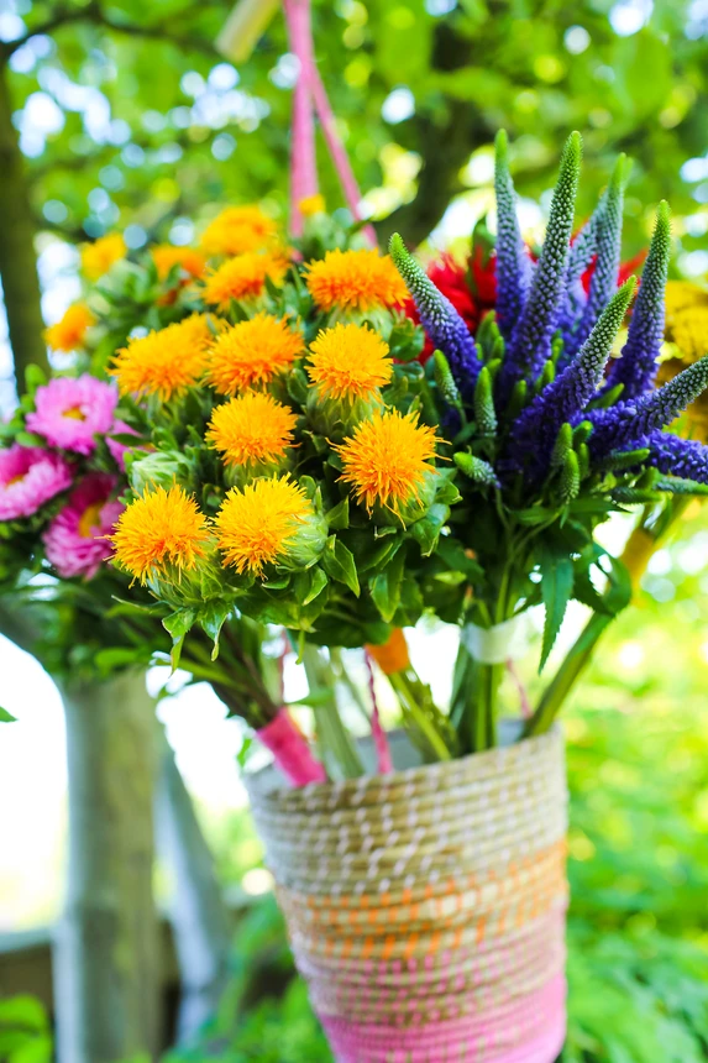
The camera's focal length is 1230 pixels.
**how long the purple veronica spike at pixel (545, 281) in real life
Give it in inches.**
5.3 inches

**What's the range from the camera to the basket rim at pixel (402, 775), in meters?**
0.702 meters

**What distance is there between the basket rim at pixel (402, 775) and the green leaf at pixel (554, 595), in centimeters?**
14.7 centimeters

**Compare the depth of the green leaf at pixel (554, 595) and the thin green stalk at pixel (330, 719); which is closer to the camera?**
the green leaf

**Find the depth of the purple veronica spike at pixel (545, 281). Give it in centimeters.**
61.6 centimeters

